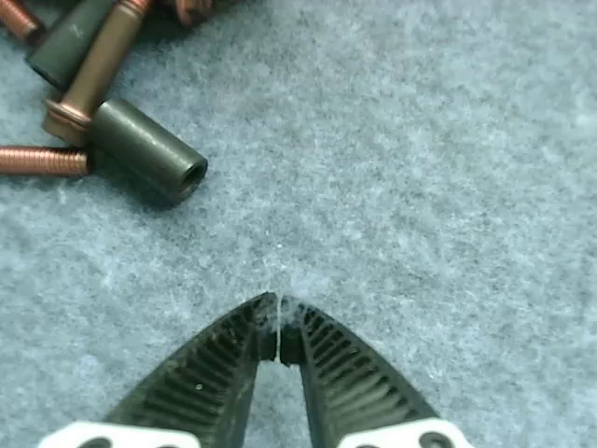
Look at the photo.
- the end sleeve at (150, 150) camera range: 12.7 centimetres.
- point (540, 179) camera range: 14.7 centimetres.
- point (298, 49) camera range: 15.1 centimetres.
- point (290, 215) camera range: 14.1 centimetres.
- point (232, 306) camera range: 13.7 centimetres.
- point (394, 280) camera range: 13.9 centimetres.
